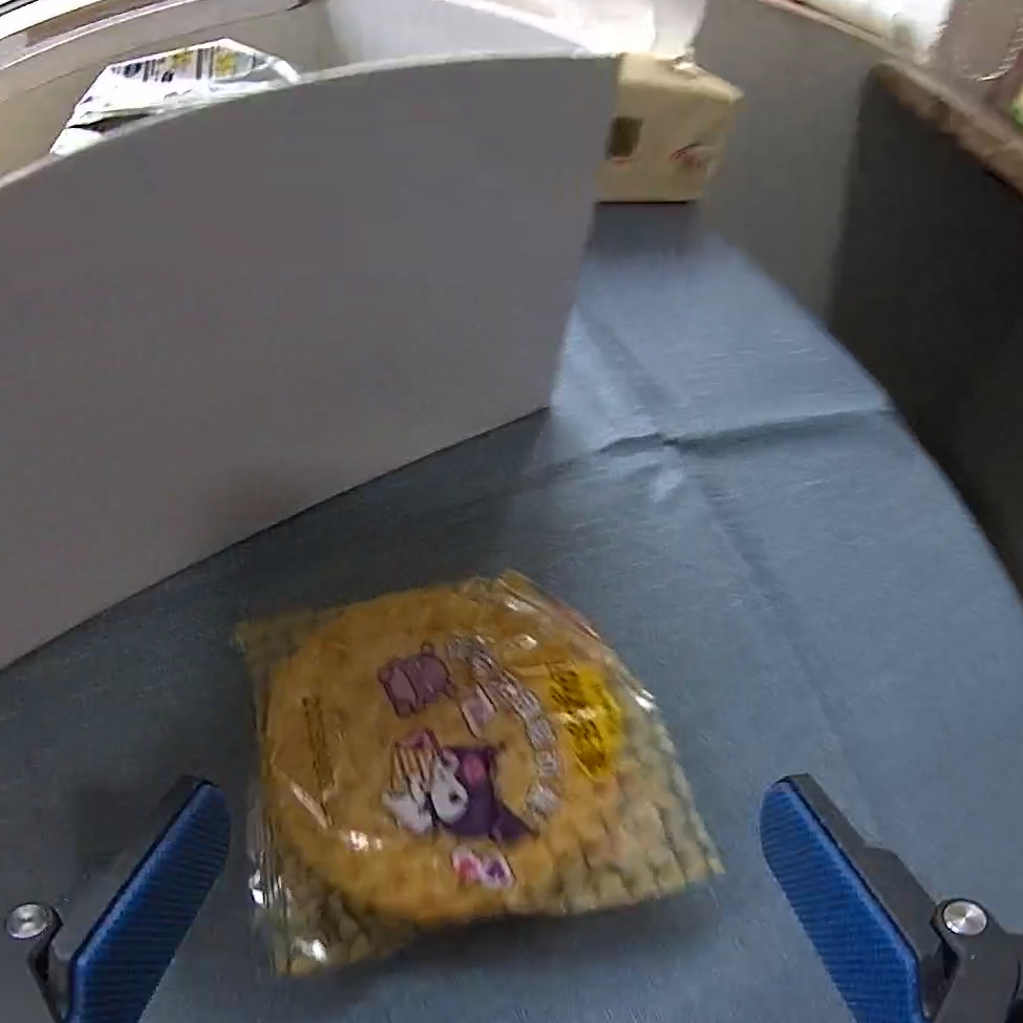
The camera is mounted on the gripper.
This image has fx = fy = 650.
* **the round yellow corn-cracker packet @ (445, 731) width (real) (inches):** 3
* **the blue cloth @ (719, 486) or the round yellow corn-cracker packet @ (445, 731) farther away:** blue cloth
